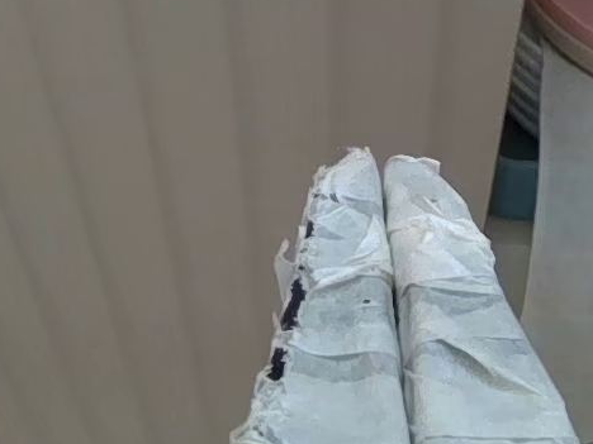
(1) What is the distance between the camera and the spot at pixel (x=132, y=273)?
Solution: approximately 482 mm
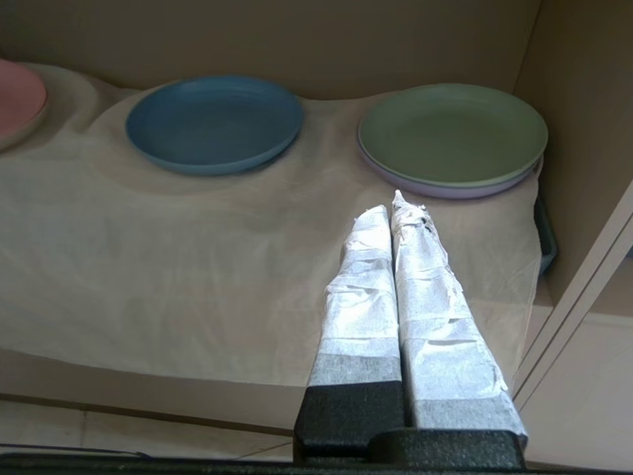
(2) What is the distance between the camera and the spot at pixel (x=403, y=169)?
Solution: approximately 432 mm
